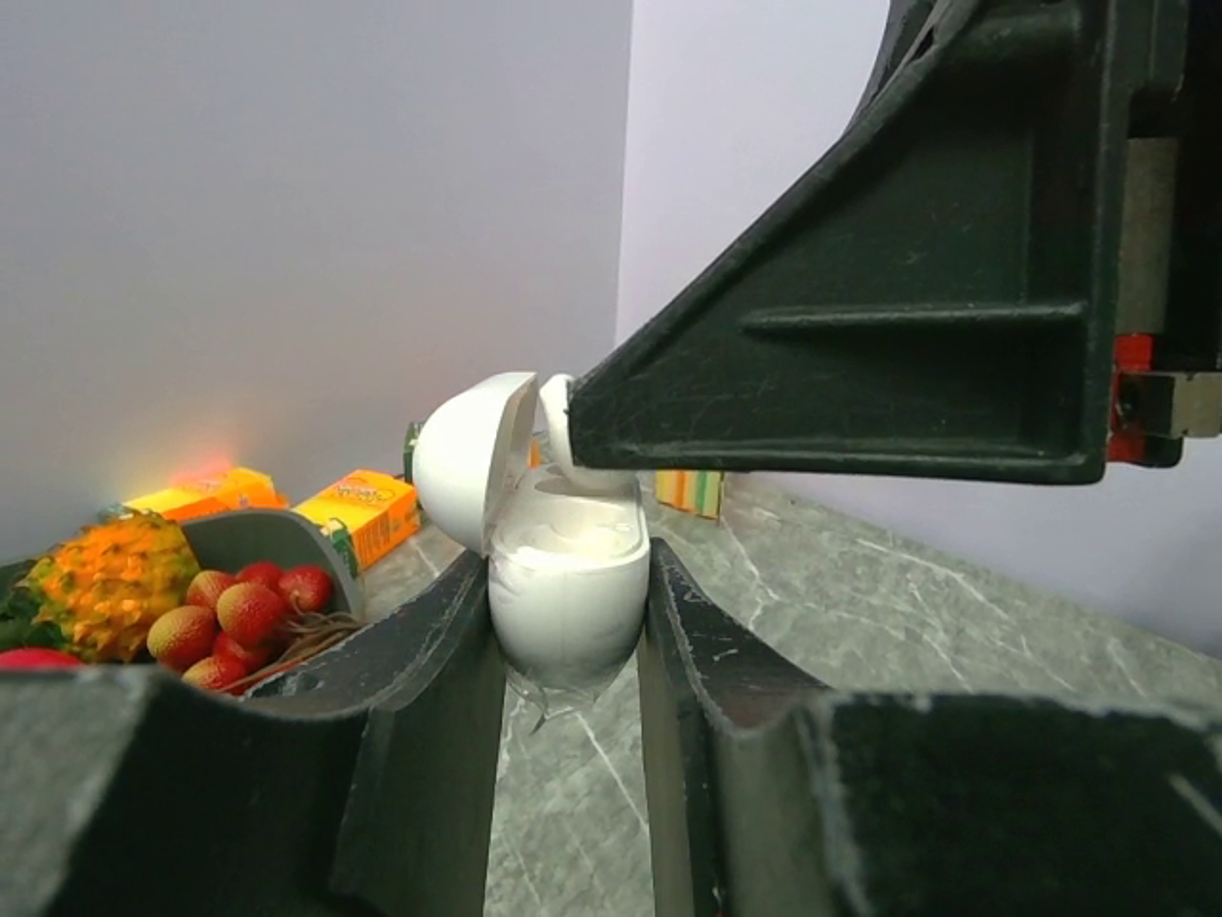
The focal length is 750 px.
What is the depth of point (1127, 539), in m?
0.65
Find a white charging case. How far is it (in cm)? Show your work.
Pixel: (562, 533)
Endpoints: (471, 387), (623, 663)
Size in the image = sqrt((623 - 471)^2 + (663 - 387)^2) = 315 px
Physical size ≈ 4.7 cm
Depth = focal length * physical size / size in the image = 750 * 4.7 / 315 = 11.2 cm
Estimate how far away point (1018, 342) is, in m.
0.11
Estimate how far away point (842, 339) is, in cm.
11.6
